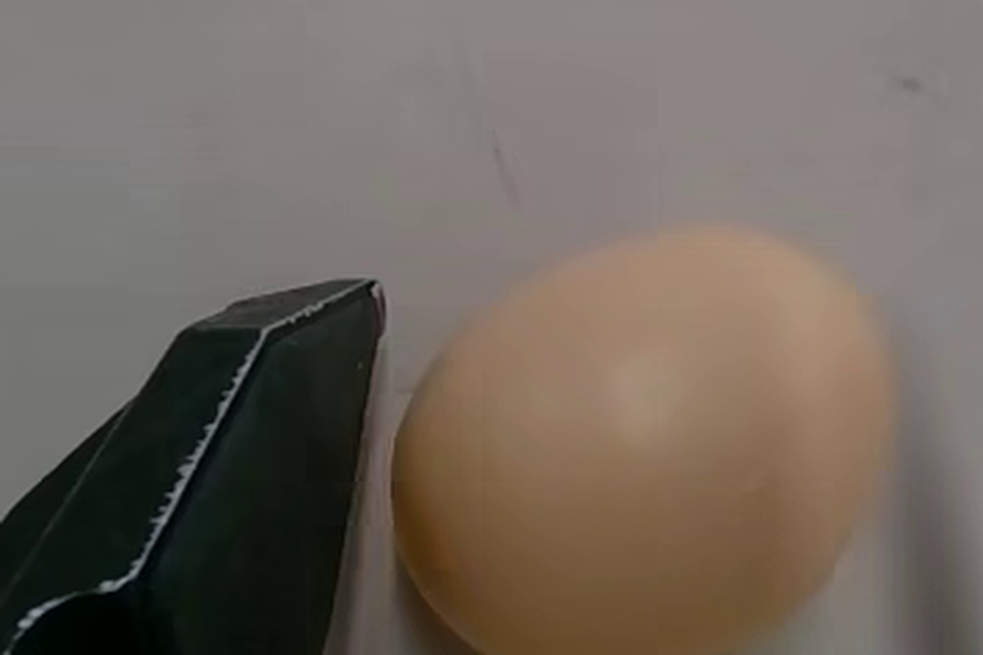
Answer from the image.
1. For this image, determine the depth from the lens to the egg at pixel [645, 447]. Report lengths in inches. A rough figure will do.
3
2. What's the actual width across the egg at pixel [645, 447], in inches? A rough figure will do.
2
